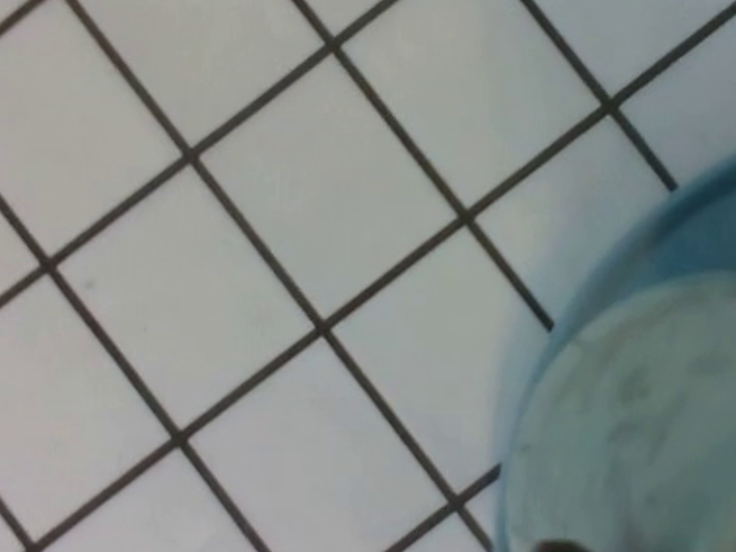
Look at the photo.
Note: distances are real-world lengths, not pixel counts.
Going straight from pixel x=414, y=407 to pixel x=300, y=483 covers 3 cm.
The depth of pixel x=284, y=234 is 27 cm.
Seen from the camera, pixel x=602, y=49 lies at a depth of 26 cm.
Pixel x=268, y=531 appears at a camera distance of 26 cm.
The straight-line distance between pixel x=422, y=541 and pixel x=602, y=49 is 12 cm.
From the viewpoint of this photo, pixel x=96, y=179 is 27 cm away.
Relative to the camera, pixel x=414, y=407 sits at a depth of 26 cm.
